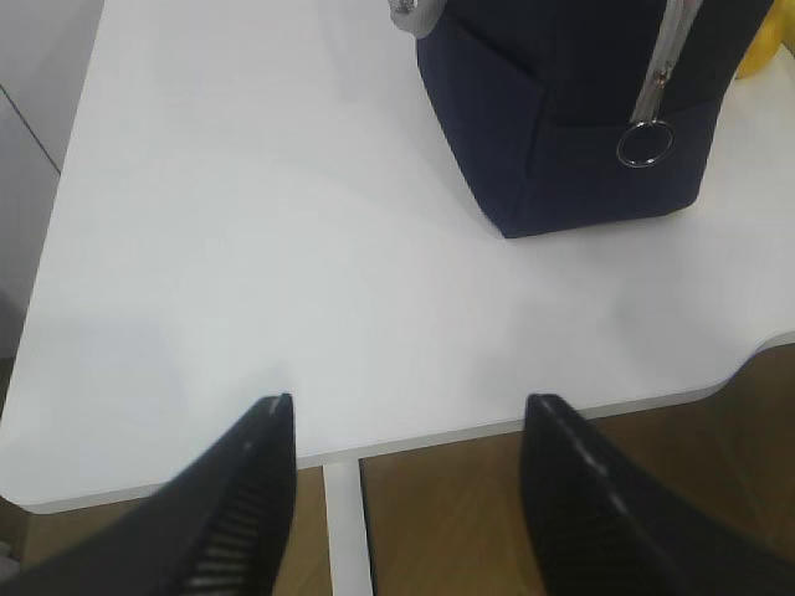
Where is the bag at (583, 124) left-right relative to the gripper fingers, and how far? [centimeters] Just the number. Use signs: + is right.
11.1
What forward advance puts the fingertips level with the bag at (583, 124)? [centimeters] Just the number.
28.9
